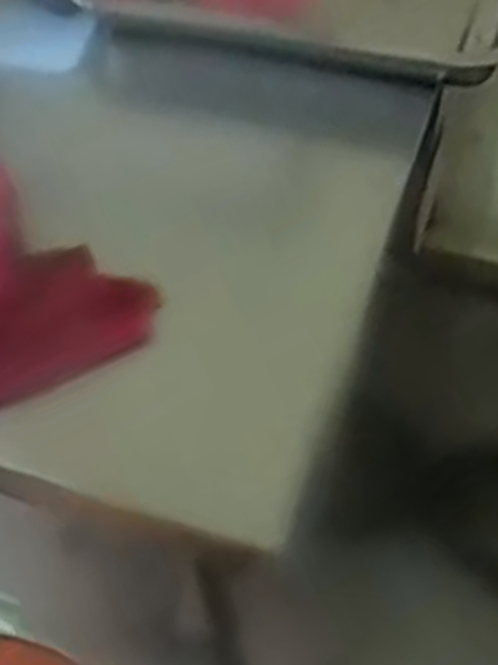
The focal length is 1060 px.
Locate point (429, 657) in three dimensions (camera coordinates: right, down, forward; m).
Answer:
(0.205, 0.367, 1.253)

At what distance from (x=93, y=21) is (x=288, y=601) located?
0.766 meters

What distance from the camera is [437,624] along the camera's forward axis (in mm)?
1248

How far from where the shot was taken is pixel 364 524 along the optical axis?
1.256 meters

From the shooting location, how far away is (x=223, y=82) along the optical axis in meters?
0.766

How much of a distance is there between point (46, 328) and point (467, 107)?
2.748ft

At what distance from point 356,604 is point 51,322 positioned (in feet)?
2.533

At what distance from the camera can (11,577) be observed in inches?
51.32

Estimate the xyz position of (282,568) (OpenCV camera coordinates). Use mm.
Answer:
(40, 276, 1288)

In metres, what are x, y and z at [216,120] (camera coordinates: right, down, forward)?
(-0.024, -0.160, 0.793)

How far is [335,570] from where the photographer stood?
4.167 ft

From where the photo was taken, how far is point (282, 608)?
1292 mm

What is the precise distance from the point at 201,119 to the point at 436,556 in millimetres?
655

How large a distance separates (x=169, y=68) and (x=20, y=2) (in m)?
0.129

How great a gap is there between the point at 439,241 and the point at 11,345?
1000mm

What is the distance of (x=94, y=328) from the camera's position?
61.2 centimetres

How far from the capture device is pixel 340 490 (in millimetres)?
1257

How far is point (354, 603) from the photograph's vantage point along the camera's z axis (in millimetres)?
1270
